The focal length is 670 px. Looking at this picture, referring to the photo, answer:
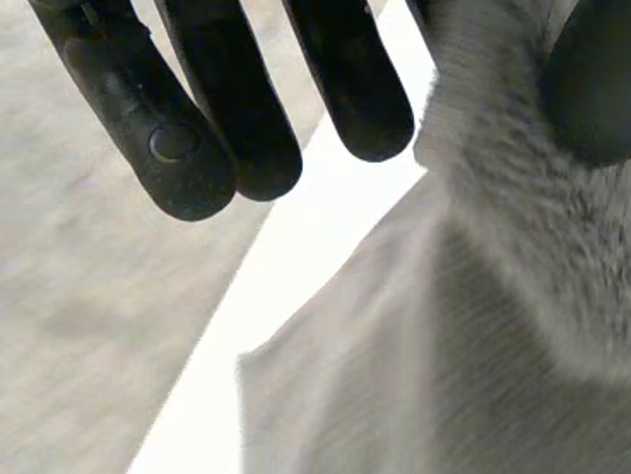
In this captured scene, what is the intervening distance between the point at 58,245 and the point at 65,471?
18.3 centimetres

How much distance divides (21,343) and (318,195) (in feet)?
0.89

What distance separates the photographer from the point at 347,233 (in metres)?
0.50

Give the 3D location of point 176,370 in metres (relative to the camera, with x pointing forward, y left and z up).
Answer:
(0.619, 0.122, -0.119)

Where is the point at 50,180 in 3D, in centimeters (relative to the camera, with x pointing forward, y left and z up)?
(60.3, 22.8, 5.0)

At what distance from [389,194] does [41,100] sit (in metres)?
0.33

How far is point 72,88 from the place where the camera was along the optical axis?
632 millimetres

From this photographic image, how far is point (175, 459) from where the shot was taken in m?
0.51

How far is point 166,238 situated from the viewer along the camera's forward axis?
0.64 meters

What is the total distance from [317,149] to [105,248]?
235 mm

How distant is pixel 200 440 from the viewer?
493mm

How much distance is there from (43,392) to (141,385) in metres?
0.08

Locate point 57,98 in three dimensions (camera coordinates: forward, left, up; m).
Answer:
(0.623, 0.231, 0.125)

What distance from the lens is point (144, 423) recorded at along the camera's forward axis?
595 millimetres

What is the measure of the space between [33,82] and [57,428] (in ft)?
0.98

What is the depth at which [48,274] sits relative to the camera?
585 millimetres

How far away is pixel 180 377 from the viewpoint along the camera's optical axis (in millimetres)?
614

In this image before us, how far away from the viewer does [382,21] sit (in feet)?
2.74
